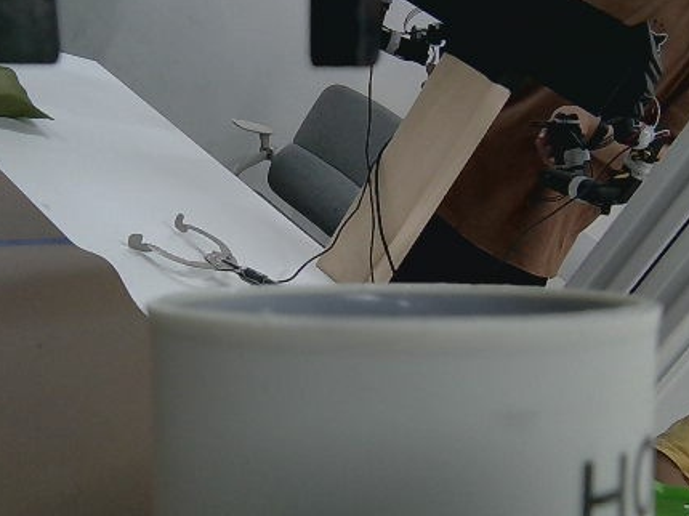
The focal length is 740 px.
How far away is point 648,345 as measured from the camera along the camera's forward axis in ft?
0.49

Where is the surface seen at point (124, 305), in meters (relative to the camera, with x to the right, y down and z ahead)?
(-0.182, 0.039, 0.606)

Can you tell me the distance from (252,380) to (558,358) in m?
0.05

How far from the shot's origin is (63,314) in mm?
553

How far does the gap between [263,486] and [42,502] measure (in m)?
0.33

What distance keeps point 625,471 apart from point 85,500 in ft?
1.17

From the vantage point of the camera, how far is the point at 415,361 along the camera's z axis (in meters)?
0.11

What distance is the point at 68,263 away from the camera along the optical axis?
2.016 feet

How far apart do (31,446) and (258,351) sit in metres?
0.37

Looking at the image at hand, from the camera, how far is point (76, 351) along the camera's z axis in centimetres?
52.3

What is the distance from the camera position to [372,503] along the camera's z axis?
11.5cm

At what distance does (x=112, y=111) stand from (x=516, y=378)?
1346 mm

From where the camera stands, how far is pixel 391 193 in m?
1.17

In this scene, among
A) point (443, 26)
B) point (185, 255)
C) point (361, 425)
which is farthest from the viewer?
point (443, 26)

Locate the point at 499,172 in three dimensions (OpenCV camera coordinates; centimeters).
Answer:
(31.1, -17.2, 150.2)

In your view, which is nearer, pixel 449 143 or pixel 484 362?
pixel 484 362

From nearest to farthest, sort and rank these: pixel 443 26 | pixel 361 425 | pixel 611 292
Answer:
1. pixel 361 425
2. pixel 611 292
3. pixel 443 26

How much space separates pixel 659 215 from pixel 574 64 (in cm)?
68.6

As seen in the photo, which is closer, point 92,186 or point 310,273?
point 92,186

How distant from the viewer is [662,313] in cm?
39.9

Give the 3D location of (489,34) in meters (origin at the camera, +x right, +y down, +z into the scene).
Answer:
(0.208, -0.322, 1.078)

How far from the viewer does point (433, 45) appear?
115.0 cm

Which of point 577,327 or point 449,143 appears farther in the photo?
point 449,143
